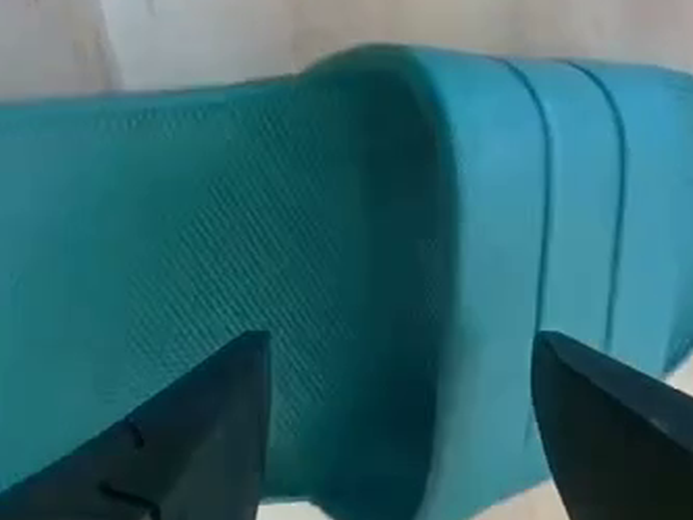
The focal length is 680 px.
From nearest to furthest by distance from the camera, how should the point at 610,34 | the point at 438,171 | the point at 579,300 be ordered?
the point at 438,171 → the point at 579,300 → the point at 610,34

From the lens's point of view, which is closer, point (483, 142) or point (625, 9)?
point (483, 142)

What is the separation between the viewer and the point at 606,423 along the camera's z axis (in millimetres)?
82

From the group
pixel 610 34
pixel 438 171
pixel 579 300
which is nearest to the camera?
pixel 438 171

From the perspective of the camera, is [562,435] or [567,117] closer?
[562,435]

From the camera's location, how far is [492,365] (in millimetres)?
128

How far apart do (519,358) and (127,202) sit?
0.276ft

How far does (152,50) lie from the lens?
159 millimetres

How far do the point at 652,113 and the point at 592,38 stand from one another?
0.212ft

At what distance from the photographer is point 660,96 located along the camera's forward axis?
15.1 cm

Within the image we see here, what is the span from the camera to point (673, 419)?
0.07 m

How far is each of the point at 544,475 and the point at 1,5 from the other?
15.9 cm

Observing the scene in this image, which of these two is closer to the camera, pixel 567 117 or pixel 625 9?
pixel 567 117

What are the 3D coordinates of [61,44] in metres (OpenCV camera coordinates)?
(-0.064, -0.048, 0.153)

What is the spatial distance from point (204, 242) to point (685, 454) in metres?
0.10

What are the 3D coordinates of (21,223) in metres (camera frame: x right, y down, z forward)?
(-0.063, -0.007, 0.134)

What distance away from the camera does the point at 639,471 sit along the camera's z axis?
76mm

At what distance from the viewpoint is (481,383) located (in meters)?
0.13

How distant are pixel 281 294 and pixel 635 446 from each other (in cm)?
8.5

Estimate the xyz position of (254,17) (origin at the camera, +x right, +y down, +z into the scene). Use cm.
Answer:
(-2.2, -6.0, 16.6)

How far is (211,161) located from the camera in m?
0.14

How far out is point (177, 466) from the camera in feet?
0.22

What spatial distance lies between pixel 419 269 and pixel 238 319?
0.133 ft
